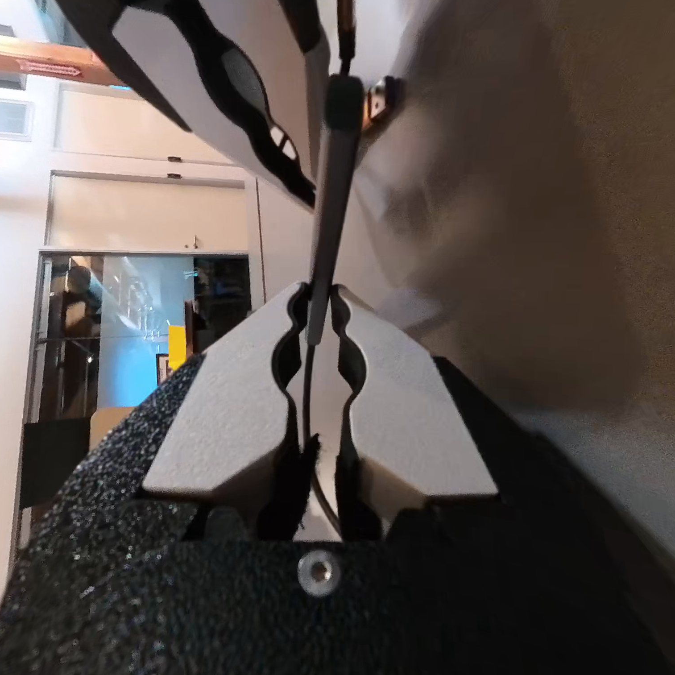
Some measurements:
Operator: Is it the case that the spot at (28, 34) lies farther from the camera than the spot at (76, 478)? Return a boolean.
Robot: True
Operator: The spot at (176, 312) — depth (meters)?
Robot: Approximately 3.83 m.
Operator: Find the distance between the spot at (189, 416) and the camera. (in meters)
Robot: Approximately 0.08 m.
